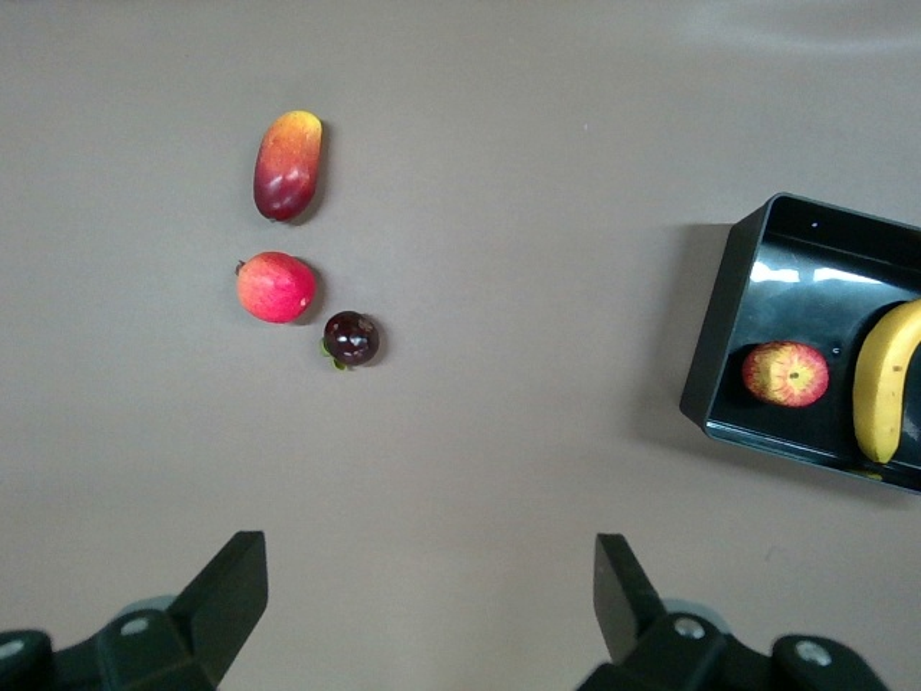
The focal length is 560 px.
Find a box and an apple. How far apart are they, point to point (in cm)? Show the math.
Box: at (718, 362), depth ≈ 53.7 cm
Apple: at (783, 373), depth ≈ 56.2 cm
Difference across the image ≈ 7.8 cm
Depth difference = 56.2 - 53.7 = 2.5 cm
Total distance = √(difference across the image² + depth difference²) = √(7.8² + 2.5²) = 8.2 cm
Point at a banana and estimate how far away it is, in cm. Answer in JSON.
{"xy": [887, 382], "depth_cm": 58.1}
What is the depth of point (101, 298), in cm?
65.6
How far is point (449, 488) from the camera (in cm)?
65.0
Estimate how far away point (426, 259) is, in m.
0.635
